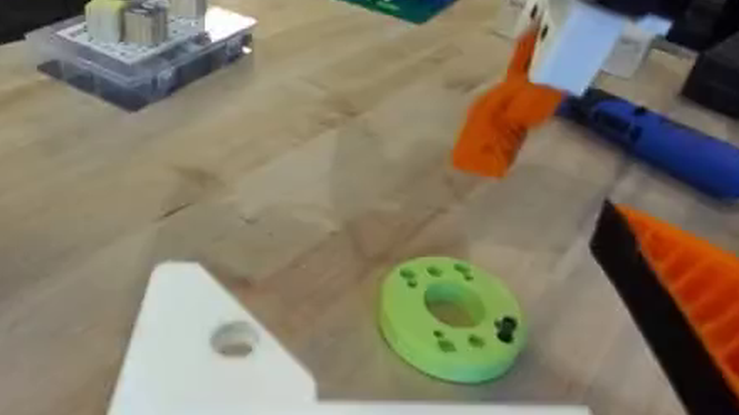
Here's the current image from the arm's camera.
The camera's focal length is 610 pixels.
* **pixel (39, 303) depth (from camera):** 0.344 m
* **depth to pixel (227, 217):** 0.436 m
* **Distance (pixel (652, 4), pixel (581, 367)):** 0.212 m
* **pixel (323, 118) depth value:** 0.575 m
* **depth reading for pixel (581, 367):** 0.385 m
* **pixel (145, 267) / pixel (227, 217) distance:** 0.075 m
* **nearer item, pixel (684, 162) vs pixel (652, 4):** pixel (652, 4)
